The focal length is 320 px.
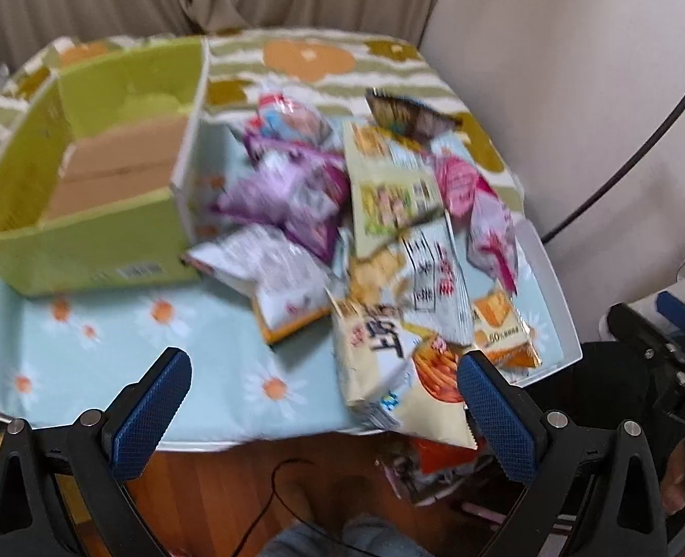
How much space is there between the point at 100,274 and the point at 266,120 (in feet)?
0.785

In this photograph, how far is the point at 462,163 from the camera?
1.088ft

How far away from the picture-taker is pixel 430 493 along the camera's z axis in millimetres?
767

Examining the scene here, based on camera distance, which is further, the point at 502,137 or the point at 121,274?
the point at 502,137

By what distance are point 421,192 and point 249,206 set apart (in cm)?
15.0

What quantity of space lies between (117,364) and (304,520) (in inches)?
29.61

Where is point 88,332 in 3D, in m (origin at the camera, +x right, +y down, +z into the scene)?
(-0.246, 0.056, 0.231)

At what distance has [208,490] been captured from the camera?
0.678 m

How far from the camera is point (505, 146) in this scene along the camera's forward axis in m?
0.873

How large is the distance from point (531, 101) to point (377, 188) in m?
0.847

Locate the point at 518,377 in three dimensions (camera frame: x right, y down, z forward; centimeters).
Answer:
(18.2, 10.3, 27.8)

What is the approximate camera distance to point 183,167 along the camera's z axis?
188 mm

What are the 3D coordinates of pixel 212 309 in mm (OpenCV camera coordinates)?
(-117, 29, 269)

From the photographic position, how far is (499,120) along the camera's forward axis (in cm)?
86.5

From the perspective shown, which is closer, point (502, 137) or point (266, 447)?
point (266, 447)

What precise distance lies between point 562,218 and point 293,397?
2.749ft

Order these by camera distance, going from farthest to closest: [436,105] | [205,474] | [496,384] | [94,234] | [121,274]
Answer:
[436,105], [205,474], [121,274], [94,234], [496,384]

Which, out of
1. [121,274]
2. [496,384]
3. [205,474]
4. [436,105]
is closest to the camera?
[496,384]

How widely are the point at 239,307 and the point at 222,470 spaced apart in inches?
28.19

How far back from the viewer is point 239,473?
0.722 metres

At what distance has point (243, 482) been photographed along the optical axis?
711 millimetres

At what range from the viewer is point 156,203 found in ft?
0.600
